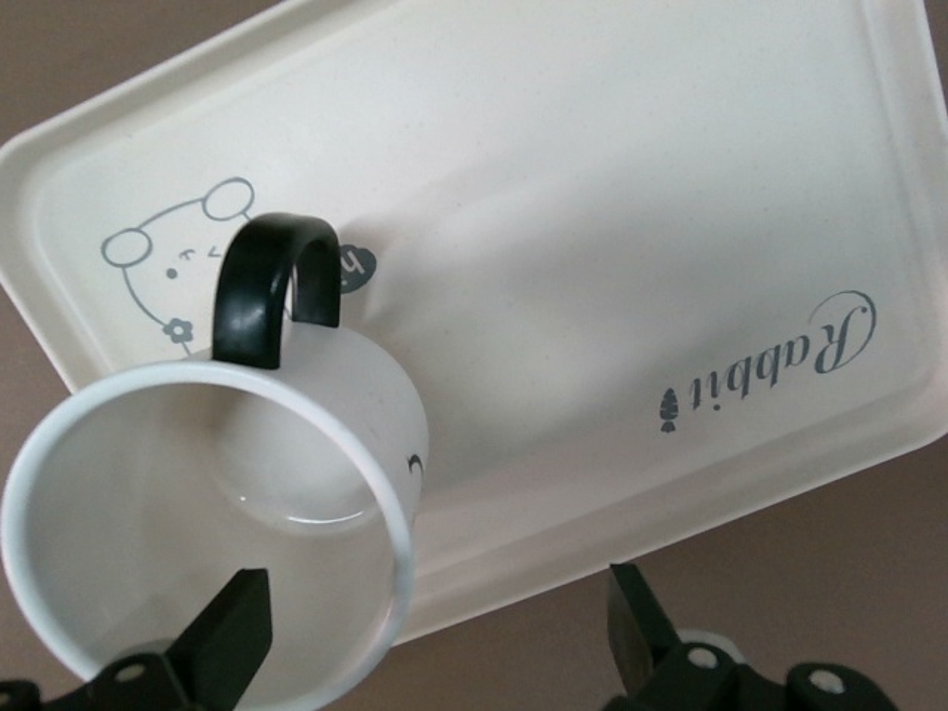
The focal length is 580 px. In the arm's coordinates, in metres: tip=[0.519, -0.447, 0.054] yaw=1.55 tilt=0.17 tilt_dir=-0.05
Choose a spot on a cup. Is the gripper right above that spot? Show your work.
Cup: pixel (271, 451)
Where the gripper would land: (452, 485)
Error right in the image ≈ -0.068 m
Error up in the image ≈ 0.015 m
Image right, in the arm's axes = (cos(yaw), sin(yaw)) = (cos(1.55), sin(1.55)) = (0.021, 1.000)
Image up, in the arm's axes = (-sin(yaw), cos(yaw)) = (-1.000, 0.021)
Move = error right × image right + error up × image up = -0.068 × (0.021, 1.000) + 0.015 × (-1.000, 0.021) = (-0.016, -0.068) m
Target = tip + move = (0.519, -0.447) + (-0.016, -0.068) = (0.503, -0.515) m
Distance to move = √((-0.016)² + (-0.068)²) = 0.070 m
Lined up (within 0.02 m)? 0.070 ≥ 0.02, so no
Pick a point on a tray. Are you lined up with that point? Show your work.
Tray: pixel (643, 230)
Where the gripper would land: (452, 485)
Error right in the image ≈ 0.068 m
Error up in the image ≈ 0.094 m
Image right, in the arm's axes = (cos(yaw), sin(yaw)) = (cos(1.55), sin(1.55)) = (0.021, 1.000)
Image up, in the arm's axes = (-sin(yaw), cos(yaw)) = (-1.000, 0.021)
Move = error right × image right + error up × image up = 0.068 × (0.021, 1.000) + 0.094 × (-1.000, 0.021) = (-0.093, 0.070) m
Target = tip + move = (0.519, -0.447) + (-0.093, 0.070) = (0.426, -0.377) m
Distance to move = √((-0.093)² + 0.070²) = 0.116 m
Lined up (within 0.02 m)? 0.116 ≥ 0.02, so no
